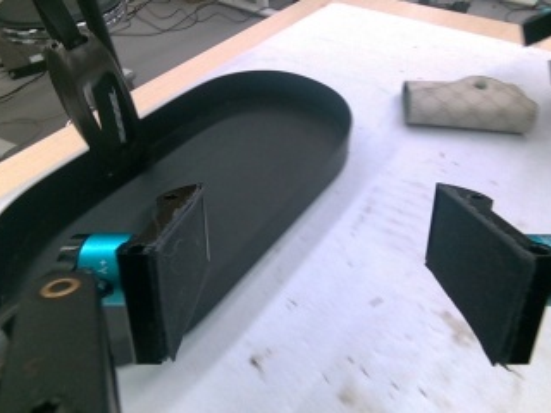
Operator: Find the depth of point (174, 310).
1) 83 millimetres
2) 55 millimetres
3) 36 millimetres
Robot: 1
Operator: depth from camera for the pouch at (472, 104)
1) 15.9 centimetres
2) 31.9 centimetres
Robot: 2
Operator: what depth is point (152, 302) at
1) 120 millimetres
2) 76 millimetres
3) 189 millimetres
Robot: 2
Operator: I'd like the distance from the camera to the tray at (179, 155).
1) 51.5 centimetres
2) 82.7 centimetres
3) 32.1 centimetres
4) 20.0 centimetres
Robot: 3
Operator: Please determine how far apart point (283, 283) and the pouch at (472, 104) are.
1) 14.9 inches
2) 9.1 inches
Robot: 2
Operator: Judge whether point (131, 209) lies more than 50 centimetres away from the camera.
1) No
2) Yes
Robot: 1
